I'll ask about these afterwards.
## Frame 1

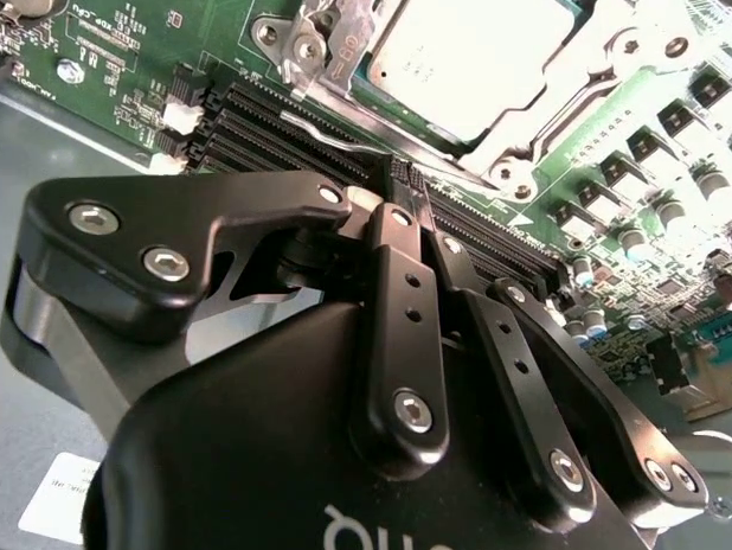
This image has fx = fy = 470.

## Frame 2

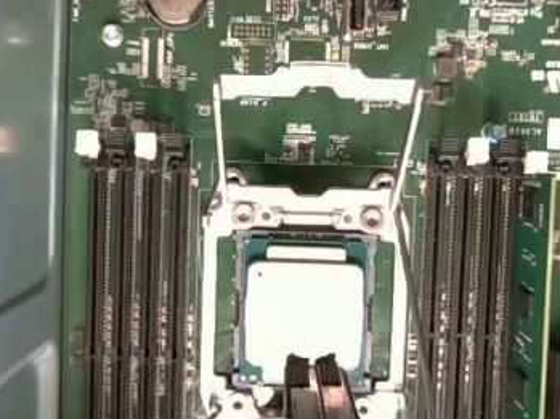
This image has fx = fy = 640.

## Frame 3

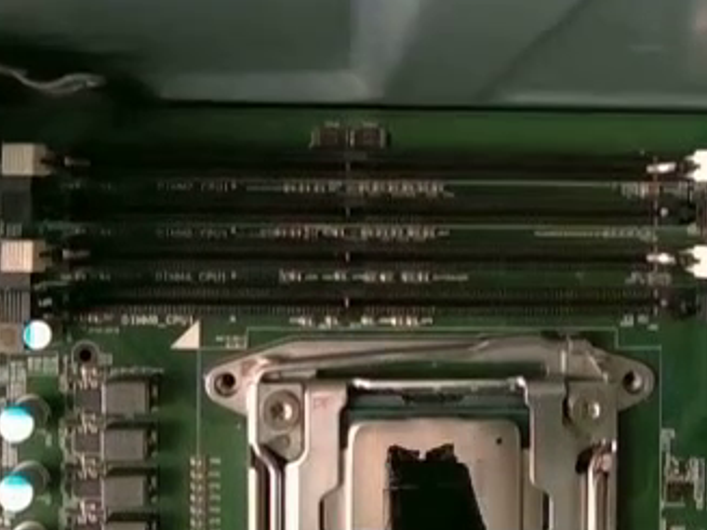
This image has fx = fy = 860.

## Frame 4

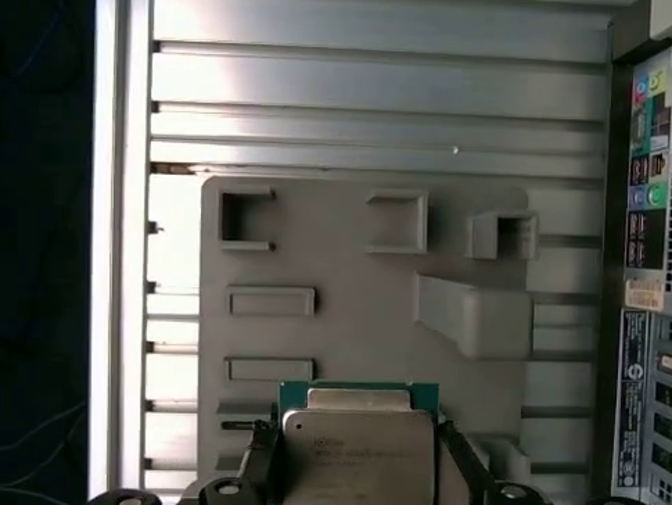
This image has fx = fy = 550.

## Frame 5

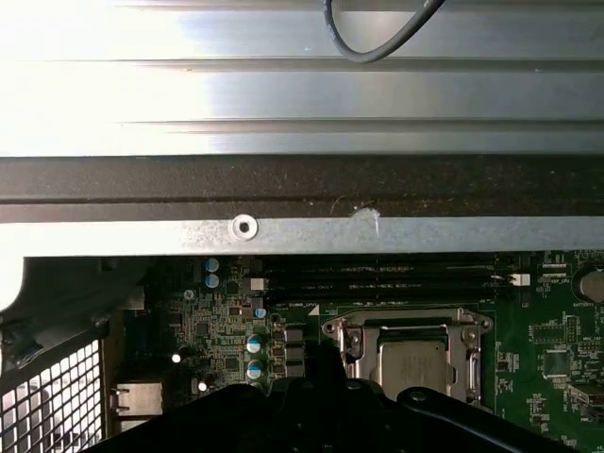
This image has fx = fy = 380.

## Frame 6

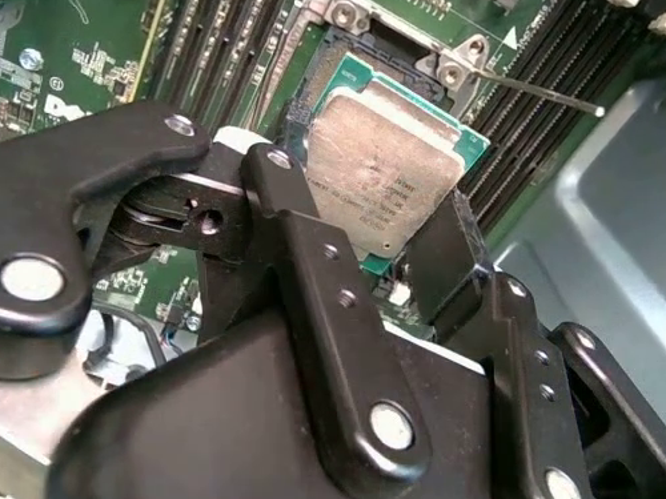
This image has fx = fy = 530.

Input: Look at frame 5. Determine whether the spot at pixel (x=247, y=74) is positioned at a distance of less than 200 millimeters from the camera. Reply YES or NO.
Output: NO
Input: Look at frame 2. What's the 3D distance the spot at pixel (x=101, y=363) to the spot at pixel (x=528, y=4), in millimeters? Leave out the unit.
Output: 209
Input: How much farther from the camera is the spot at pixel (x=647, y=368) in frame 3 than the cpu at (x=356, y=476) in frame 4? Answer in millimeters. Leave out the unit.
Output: 53
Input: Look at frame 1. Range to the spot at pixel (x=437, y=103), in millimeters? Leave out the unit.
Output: 135
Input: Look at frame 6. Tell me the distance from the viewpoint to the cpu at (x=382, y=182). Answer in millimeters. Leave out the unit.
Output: 151
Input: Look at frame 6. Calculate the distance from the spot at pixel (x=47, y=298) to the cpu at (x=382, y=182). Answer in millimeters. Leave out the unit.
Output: 105
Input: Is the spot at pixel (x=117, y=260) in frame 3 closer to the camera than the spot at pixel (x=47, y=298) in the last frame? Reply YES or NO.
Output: NO
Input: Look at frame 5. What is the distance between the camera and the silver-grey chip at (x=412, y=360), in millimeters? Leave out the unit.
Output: 218
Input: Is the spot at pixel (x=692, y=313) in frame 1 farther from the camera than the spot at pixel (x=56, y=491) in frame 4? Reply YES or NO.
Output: NO
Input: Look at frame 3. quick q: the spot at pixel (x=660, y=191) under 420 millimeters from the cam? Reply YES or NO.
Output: YES
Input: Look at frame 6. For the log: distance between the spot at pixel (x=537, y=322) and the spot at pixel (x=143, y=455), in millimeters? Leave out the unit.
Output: 88
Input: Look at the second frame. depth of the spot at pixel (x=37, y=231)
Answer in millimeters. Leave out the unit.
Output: 221
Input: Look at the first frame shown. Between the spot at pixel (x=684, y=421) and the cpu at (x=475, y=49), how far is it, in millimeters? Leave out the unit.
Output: 175
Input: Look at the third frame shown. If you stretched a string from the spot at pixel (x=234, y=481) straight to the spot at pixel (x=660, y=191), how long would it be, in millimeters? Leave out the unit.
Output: 120
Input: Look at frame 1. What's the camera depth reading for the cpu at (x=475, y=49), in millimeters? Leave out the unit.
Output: 123
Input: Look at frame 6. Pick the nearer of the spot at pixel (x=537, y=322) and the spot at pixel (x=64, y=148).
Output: spot at pixel (x=64, y=148)
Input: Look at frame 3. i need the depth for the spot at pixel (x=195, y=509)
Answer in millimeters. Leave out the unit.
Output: 203
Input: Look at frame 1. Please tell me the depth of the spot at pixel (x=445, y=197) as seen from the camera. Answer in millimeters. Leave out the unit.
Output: 167
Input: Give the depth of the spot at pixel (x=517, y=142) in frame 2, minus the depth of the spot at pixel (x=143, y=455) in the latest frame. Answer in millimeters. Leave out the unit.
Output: 168
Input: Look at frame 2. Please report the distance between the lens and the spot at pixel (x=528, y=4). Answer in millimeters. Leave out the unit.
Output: 231
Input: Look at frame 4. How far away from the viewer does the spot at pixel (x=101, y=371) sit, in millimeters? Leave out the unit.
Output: 357
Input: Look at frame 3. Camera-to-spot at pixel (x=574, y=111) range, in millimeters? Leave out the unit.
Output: 199
